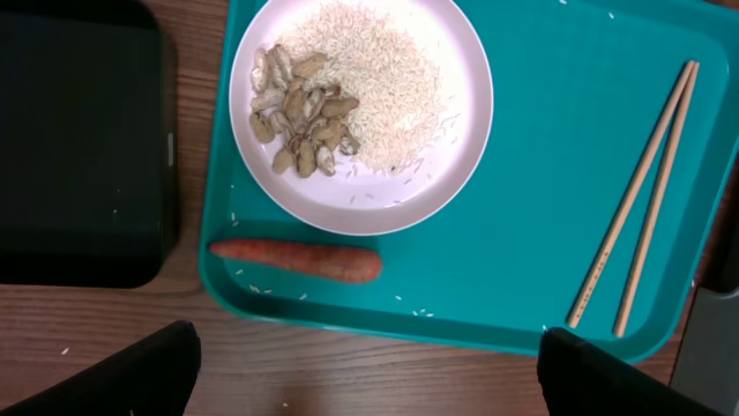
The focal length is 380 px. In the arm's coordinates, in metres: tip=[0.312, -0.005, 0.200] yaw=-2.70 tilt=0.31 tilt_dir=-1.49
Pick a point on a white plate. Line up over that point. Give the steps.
White plate: pixel (367, 203)
Where the gripper would land: (341, 210)
Error right in the picture ≈ 0.021 m
Error up in the picture ≈ 0.004 m
Picture right, in the arm's axes = (cos(yaw), sin(yaw)) = (cos(-2.70), sin(-2.70)) = (-0.904, -0.427)
Picture up, in the arm's axes = (-sin(yaw), cos(yaw)) = (0.427, -0.904)
Move = error right · picture right + error up · picture up = 0.021 · (-0.904, -0.427) + 0.004 · (0.427, -0.904) = (-0.017, -0.013) m
Goal = tip + move = (0.312, -0.005) + (-0.017, -0.013) = (0.295, -0.018) m
Distance to move = √((-0.017)² + (-0.013)²) = 0.021 m
Lined up before the move (within 0.02 m)? 0.021 ≥ 0.02, so no
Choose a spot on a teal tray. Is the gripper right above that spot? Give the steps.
Teal tray: pixel (486, 266)
Where the gripper would land: (341, 210)
Error right in the picture ≈ 0.123 m
Error up in the picture ≈ -0.051 m
Picture right, in the arm's axes = (cos(yaw), sin(yaw)) = (cos(-2.70), sin(-2.70)) = (-0.904, -0.427)
Picture up, in the arm's axes = (-sin(yaw), cos(yaw)) = (0.427, -0.904)
Move = error right · picture right + error up · picture up = 0.123 · (-0.904, -0.427) + (-0.051) · (0.427, -0.904) = (-0.133, -0.006) m
Goal = tip + move = (0.312, -0.005) + (-0.133, -0.006) = (0.179, -0.011) m
Distance to move = √((-0.133)² + (-0.006)²) = 0.133 m
Lined up (within 0.02 m)? 0.133 ≥ 0.02, so no
